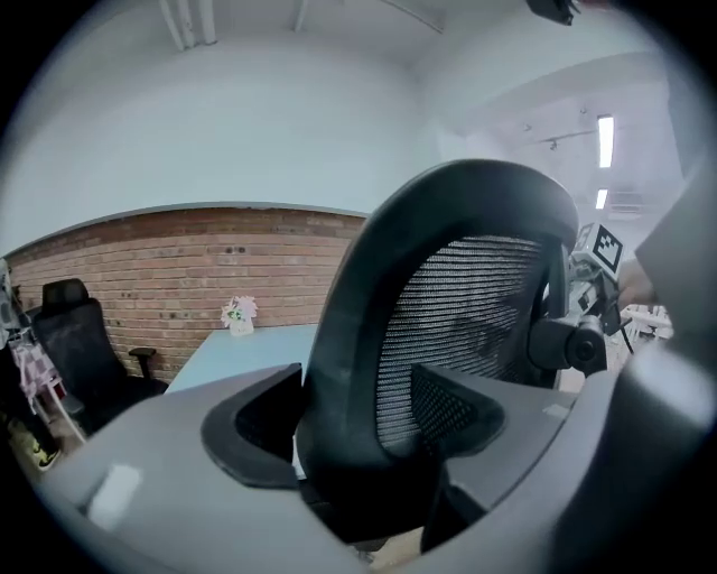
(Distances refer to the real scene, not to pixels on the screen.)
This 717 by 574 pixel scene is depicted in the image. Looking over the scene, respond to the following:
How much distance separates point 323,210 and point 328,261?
318 millimetres

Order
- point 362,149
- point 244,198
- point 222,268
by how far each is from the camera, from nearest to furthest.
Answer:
point 244,198, point 222,268, point 362,149

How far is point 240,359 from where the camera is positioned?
1.945 feet

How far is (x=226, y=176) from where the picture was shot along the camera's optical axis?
2.143 feet

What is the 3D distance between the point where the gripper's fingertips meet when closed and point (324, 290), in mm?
991

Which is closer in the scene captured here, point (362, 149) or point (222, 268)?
point (222, 268)

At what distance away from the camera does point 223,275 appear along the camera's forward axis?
816 mm

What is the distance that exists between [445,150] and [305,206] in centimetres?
100.5

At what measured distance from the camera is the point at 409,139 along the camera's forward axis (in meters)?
1.032

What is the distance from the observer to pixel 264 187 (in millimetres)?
746

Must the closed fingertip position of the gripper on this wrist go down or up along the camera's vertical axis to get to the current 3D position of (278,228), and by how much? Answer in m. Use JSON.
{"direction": "up", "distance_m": 0.377}

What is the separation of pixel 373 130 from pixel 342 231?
75.3 cm

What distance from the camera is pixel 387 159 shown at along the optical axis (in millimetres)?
993

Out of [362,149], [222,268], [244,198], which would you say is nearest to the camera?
[244,198]

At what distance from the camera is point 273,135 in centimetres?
70.1

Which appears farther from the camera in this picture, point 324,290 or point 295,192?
point 324,290

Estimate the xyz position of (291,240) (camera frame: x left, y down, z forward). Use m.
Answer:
(0.399, -0.256, 0.950)

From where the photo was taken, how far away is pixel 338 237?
106.2 cm

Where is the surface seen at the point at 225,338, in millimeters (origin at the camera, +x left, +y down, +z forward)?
(715, 293, 747)

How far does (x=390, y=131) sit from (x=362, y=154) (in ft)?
1.137

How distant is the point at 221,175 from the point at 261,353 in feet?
3.006

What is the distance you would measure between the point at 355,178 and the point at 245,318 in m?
1.009

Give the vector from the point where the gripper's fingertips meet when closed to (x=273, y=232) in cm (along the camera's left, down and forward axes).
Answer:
(50.3, -35.0, 79.2)

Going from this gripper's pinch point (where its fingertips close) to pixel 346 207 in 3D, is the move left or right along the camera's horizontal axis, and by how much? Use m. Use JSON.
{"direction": "left", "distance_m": 0.080}

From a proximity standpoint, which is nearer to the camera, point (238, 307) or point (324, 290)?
point (238, 307)

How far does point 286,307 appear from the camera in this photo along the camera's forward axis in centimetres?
98.9

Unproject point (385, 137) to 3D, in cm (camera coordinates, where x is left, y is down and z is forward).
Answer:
(-18.9, -102.9, 96.3)
